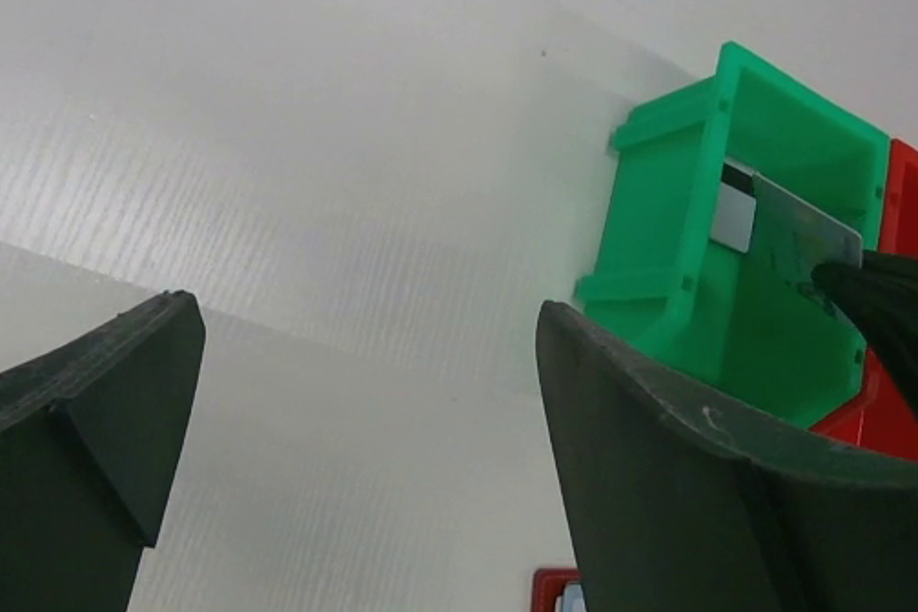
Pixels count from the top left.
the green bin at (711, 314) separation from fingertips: 0.329 m
